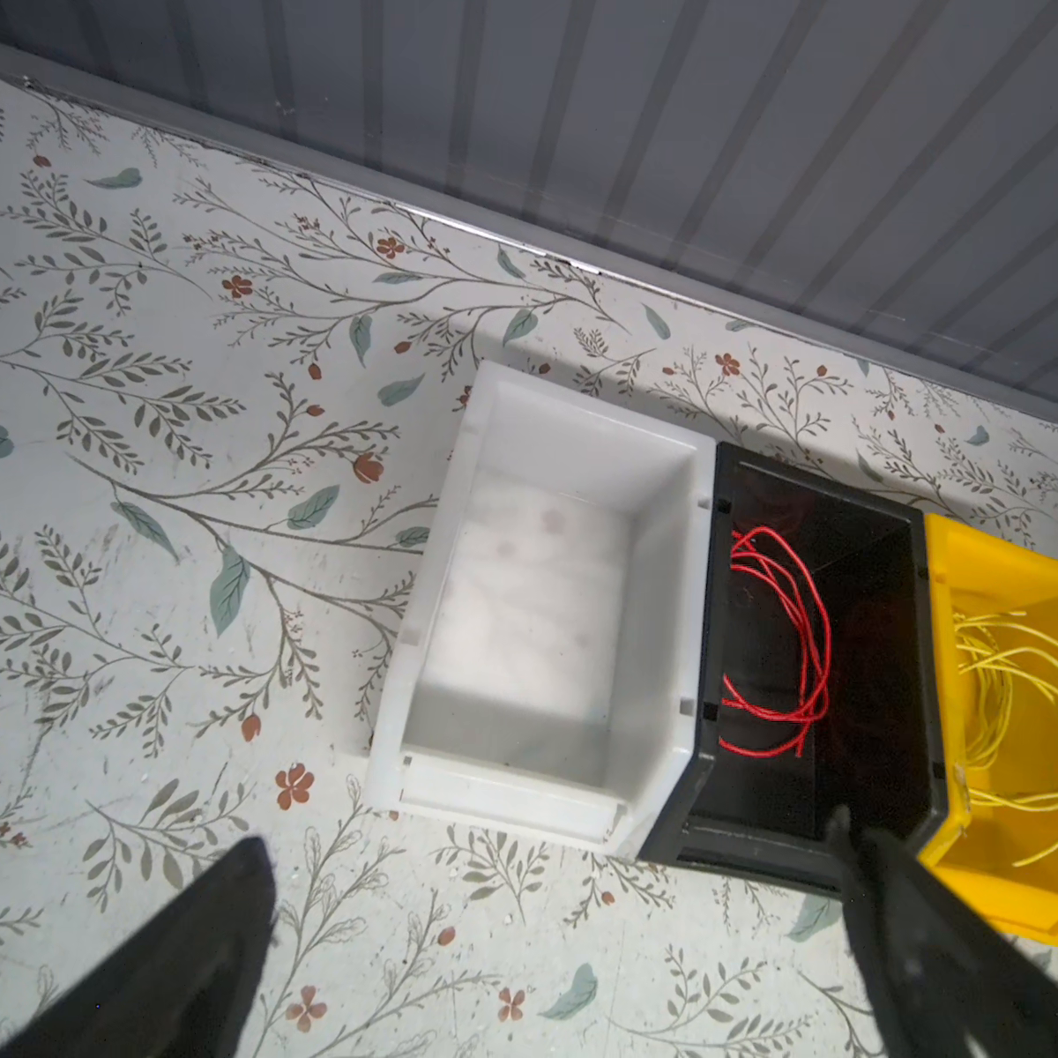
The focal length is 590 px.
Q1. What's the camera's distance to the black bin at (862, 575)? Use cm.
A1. 33.2

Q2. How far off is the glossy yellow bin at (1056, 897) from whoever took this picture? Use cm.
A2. 29.3

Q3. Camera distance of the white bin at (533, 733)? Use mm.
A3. 295

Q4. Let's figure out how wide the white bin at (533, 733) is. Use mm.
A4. 121

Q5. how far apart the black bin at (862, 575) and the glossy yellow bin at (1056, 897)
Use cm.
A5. 17.0

